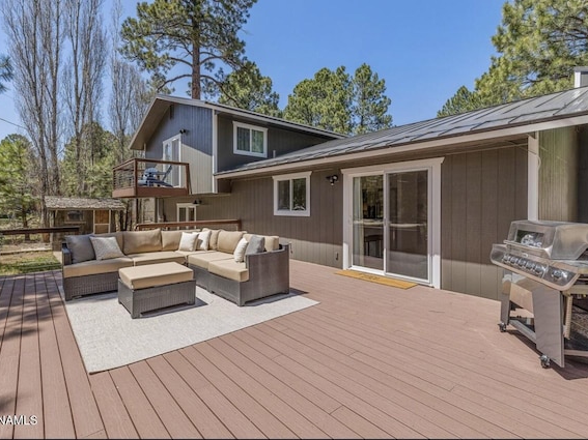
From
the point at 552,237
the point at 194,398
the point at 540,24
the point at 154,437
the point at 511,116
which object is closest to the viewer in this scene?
the point at 154,437

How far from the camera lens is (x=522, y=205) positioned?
4.17 m

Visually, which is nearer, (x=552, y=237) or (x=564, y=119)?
(x=552, y=237)

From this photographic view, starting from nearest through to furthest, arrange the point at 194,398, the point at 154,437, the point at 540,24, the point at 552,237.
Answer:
the point at 154,437 < the point at 194,398 < the point at 552,237 < the point at 540,24

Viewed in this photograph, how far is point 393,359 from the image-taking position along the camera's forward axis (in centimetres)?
274

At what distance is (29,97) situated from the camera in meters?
13.2

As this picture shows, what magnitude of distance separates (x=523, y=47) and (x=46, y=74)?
1843cm

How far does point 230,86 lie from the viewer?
15.1 m

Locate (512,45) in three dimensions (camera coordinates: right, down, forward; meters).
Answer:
(7.08, -5.68, 10.17)

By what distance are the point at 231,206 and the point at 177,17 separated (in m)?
8.53

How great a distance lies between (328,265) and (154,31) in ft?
40.6

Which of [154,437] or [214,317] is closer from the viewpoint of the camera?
[154,437]

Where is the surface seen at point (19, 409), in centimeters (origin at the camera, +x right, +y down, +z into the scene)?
(-181, 125, 198)

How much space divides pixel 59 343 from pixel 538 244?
15.0 feet

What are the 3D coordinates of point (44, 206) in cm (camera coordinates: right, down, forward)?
(-1090, -59, 1319)

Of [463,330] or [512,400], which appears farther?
[463,330]

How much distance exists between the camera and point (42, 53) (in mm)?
13311

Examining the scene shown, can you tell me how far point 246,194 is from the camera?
9406 millimetres

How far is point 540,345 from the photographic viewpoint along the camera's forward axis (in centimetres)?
264

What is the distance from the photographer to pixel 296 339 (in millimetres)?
3181

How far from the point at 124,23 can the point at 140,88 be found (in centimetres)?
511

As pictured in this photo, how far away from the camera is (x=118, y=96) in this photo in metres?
17.1

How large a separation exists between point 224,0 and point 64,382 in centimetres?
1529
